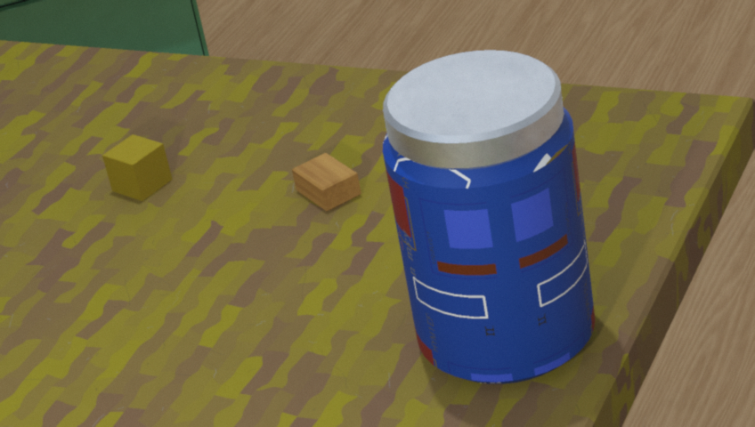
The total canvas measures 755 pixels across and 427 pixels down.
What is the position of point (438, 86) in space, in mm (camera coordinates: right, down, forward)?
(24, -49, 689)

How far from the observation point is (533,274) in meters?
0.69

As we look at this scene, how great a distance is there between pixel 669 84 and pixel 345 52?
556mm

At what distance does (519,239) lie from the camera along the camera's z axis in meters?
0.68

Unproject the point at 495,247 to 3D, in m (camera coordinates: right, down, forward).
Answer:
(0.045, 0.013, 0.676)

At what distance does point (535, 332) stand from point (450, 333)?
3.4 cm

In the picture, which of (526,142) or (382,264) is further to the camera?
(382,264)

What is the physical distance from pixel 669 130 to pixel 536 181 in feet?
0.70

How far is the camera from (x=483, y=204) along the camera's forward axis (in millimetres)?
666

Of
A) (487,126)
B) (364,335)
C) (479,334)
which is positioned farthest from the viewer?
(364,335)

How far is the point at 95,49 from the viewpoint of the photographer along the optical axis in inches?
40.79

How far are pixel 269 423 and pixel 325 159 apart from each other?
0.18 m

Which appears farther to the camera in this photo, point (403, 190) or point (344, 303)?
point (344, 303)

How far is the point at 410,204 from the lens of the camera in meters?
0.68

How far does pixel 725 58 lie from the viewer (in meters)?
2.70

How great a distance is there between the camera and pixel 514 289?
0.69 m

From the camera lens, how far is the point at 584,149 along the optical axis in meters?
0.86
